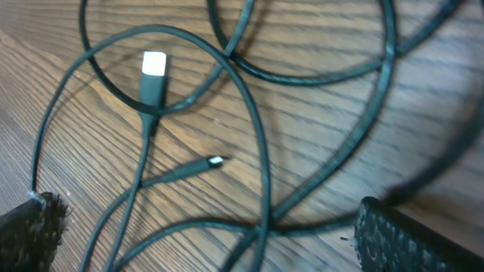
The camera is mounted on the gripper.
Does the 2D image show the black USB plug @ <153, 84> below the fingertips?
no

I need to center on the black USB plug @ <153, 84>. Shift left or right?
left

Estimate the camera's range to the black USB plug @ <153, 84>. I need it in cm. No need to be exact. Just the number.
18

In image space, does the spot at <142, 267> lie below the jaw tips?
yes

